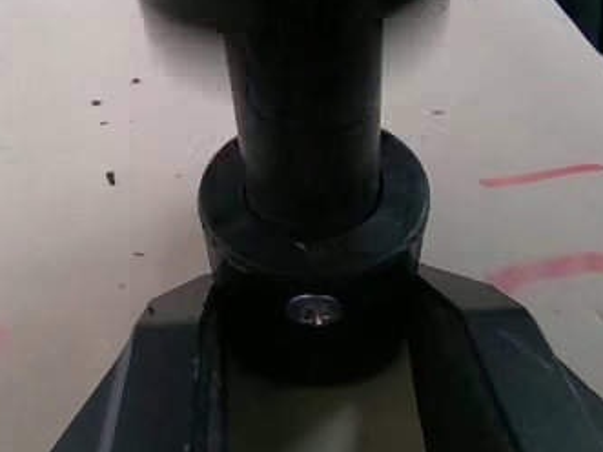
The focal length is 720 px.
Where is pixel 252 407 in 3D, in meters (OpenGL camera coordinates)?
(-0.007, -0.025, -0.097)

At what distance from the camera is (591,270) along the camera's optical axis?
11.6 cm

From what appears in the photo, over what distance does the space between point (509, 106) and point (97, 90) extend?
8.2cm

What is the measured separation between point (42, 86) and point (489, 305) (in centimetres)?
10.3

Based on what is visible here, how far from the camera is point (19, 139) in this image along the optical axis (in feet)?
0.43

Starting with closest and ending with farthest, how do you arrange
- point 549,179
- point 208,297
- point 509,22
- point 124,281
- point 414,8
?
point 414,8 → point 208,297 → point 124,281 → point 549,179 → point 509,22

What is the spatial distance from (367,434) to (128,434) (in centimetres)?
4.1

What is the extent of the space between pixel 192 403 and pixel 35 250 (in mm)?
58

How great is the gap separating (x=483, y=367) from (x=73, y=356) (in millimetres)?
59

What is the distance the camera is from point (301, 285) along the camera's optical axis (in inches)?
3.16

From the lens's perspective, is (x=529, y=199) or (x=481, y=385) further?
(x=529, y=199)

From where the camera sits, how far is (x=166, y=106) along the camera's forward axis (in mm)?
139

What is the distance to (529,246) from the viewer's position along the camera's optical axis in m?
0.12

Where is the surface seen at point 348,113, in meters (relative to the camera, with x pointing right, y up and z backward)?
(0.005, 0.011, -0.070)

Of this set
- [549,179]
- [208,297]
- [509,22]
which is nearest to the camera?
[208,297]

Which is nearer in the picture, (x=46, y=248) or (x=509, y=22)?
(x=46, y=248)

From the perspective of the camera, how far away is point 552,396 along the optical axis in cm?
6.7

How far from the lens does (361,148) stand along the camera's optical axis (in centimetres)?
7.6

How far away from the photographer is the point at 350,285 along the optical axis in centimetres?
8.1

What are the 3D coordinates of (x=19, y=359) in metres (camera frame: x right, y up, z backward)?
(-0.041, -0.019, -0.101)

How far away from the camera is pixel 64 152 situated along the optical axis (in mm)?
130
